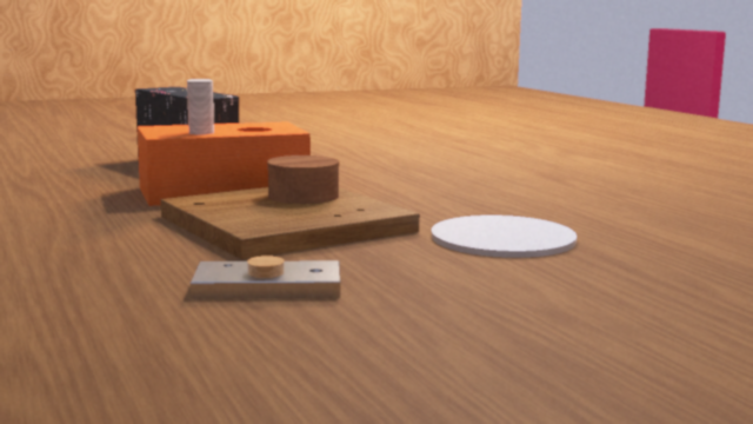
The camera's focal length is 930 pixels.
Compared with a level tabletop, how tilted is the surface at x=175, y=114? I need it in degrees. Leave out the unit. 90
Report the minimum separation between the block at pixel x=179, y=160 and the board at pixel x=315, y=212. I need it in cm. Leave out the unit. 0.7
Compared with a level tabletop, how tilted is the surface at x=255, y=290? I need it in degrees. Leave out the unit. 90
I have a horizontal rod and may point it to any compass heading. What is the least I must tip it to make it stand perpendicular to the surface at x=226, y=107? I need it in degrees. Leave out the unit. 0
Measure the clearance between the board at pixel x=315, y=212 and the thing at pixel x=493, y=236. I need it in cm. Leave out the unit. 0.9
